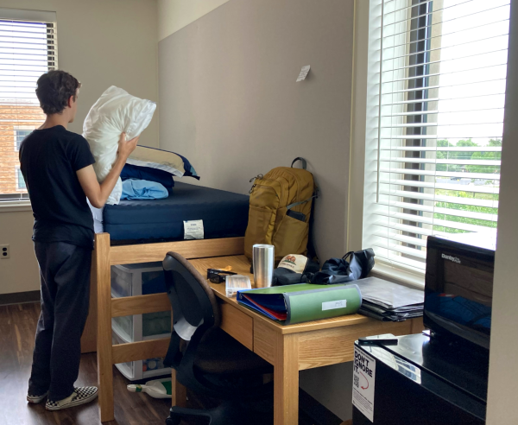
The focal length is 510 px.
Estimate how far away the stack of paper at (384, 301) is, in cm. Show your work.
Opposite edges: (354, 283), (423, 303)
True size ≈ 22.9 cm
Size in pixels = √((423 - 354)² + (303 - 283)²) = 72 px
Depth = focal length · true size / size in pixels = 510 · 22.9 / 72 = 162.2 cm
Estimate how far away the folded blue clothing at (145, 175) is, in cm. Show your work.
Opposite edges: (121, 172), (174, 182)
True size ≈ 29.4 cm
Size in pixels = √((174 - 121)² + (182 - 172)²) = 54 px
Depth = focal length · true size / size in pixels = 510 · 29.4 / 54 = 277.7 cm
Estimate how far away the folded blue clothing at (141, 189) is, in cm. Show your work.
Opposite edges: (121, 190), (167, 190)
True size ≈ 23.2 cm
Size in pixels = 167 - 121 = 46 px
Depth = focal length · true size / size in pixels = 510 · 23.2 / 46 = 257.2 cm
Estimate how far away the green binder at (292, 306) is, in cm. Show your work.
Opposite edges: (240, 303), (360, 291)
True size ≈ 37.2 cm
Size in pixels = √((360 - 240)² + (303 - 291)²) = 121 px
Depth = focal length · true size / size in pixels = 510 · 37.2 / 121 = 156.8 cm
